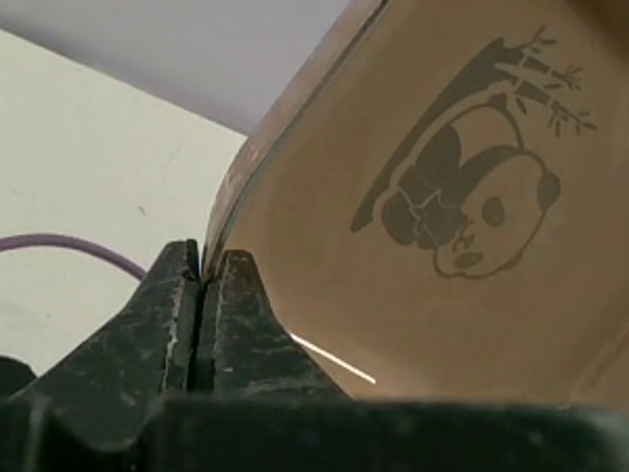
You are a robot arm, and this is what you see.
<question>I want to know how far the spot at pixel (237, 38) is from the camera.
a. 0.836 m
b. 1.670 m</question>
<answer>a</answer>
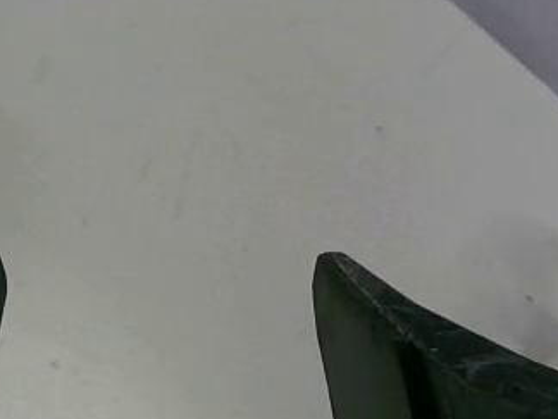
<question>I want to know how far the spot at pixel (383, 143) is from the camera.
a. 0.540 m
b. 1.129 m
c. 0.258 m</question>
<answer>a</answer>
